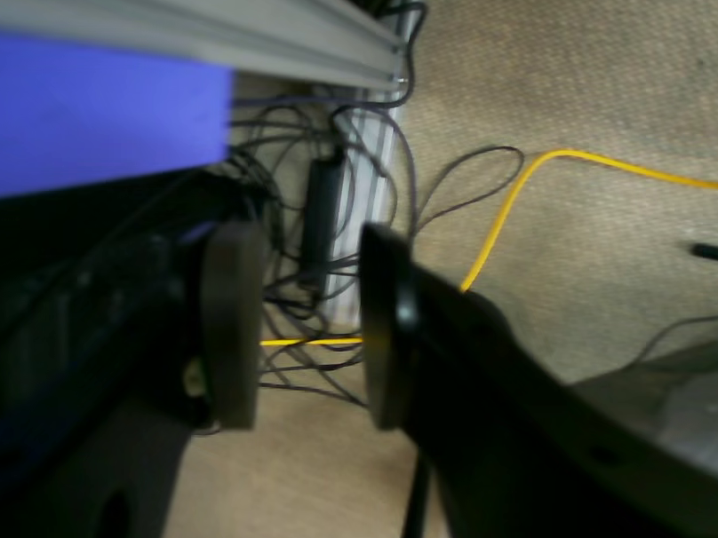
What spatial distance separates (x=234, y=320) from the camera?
0.09 metres

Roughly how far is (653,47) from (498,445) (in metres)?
0.67

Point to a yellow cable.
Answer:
(628, 169)

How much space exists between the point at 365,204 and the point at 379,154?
0.07 metres

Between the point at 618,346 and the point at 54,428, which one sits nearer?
the point at 54,428

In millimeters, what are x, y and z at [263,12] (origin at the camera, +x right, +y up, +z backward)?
(-50, 132, -251)

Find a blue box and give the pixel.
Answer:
(4, 114)

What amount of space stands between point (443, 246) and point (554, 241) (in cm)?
14.1

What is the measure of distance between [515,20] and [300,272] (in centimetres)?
42.9

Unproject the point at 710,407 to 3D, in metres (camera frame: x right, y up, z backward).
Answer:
(0.380, -0.152, -0.568)

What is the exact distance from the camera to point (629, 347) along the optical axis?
69.3cm

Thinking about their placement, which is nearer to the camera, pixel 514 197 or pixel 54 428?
pixel 54 428

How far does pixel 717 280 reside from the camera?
25.41 inches

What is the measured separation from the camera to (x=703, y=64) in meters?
0.59

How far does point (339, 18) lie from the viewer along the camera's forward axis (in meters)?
0.36

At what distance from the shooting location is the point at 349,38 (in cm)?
39.5

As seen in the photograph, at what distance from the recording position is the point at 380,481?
85.7 centimetres

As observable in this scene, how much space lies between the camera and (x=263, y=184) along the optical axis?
73.6 centimetres
